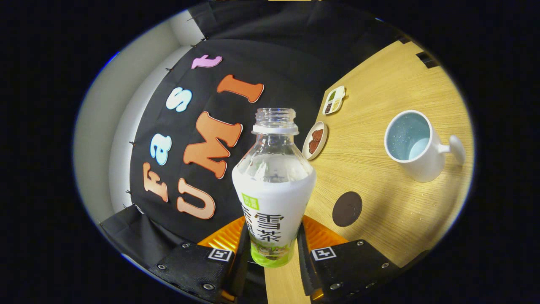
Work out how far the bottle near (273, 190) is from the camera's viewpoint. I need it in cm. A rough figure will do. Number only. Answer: 7
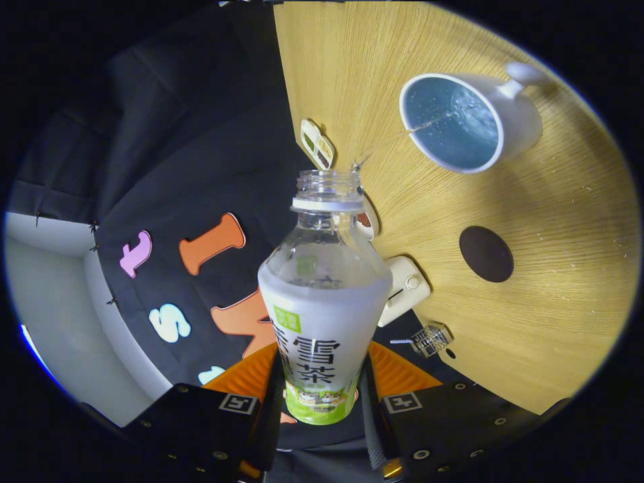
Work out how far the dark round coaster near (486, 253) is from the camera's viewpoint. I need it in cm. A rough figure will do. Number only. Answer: 27
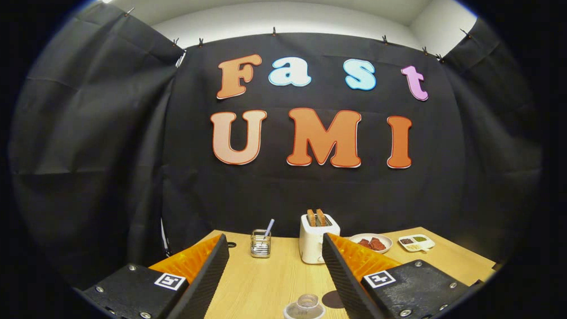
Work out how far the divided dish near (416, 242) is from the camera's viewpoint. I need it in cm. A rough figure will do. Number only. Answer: 57
